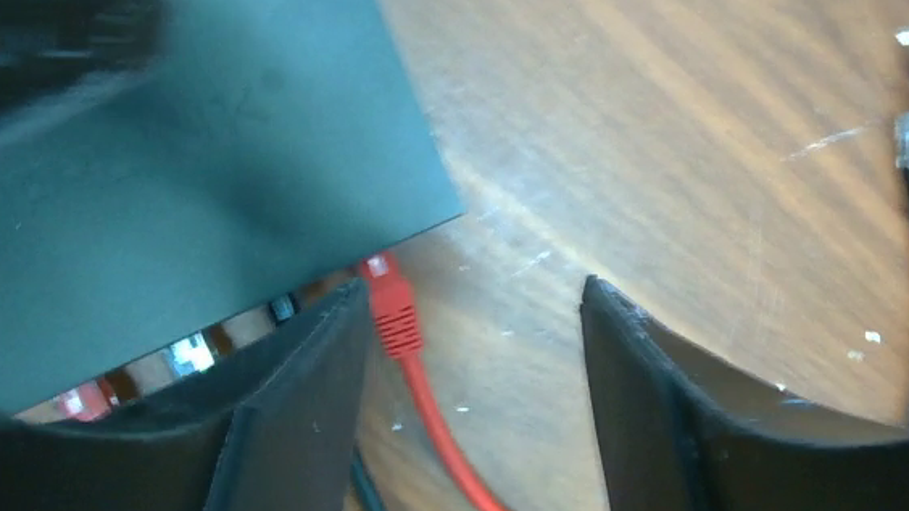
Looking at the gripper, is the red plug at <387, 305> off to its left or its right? left
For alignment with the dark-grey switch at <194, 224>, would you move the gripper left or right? left
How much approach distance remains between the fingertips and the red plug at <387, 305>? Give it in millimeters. 17
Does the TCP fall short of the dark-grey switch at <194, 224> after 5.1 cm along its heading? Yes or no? No.
